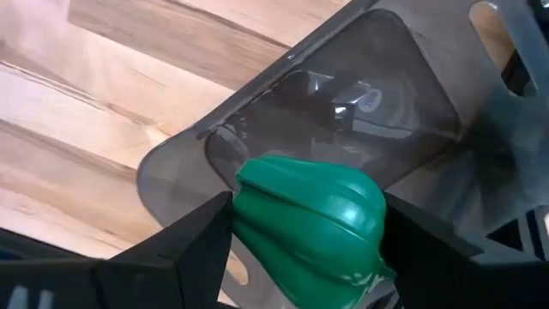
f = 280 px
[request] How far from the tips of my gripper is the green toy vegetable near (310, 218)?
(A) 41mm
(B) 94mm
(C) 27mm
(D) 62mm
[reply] C
